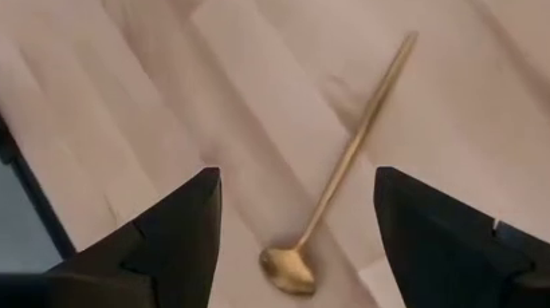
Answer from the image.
forward distance from the gripper tips along the approach axis to the gold spoon at [286, 268]: 0.12 m
Cam view up-or-down from the tool axis for the gold spoon at [286, 268]: down
